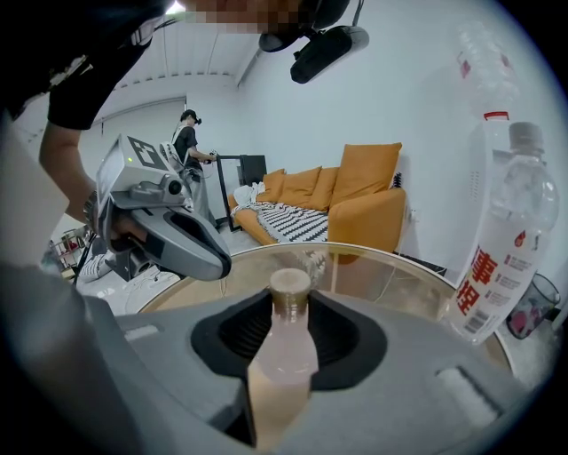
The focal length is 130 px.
the point at (x=185, y=134) camera distance: 125.5 cm
distance from camera to the point at (x=305, y=106): 111.2 cm
camera-to-point at (x=345, y=121) distance: 86.8 cm
the point at (x=174, y=182) to the point at (x=246, y=252) dist: 28.3 cm
closer to viewer the point at (x=329, y=154) vs the point at (x=343, y=195): the point at (x=343, y=195)
estimated 3D distance, the point at (x=343, y=195) to the point at (x=185, y=134): 193.4 cm
distance from camera to the point at (x=246, y=252): 38.5 cm
the point at (x=174, y=182) distance from lens: 14.0 cm
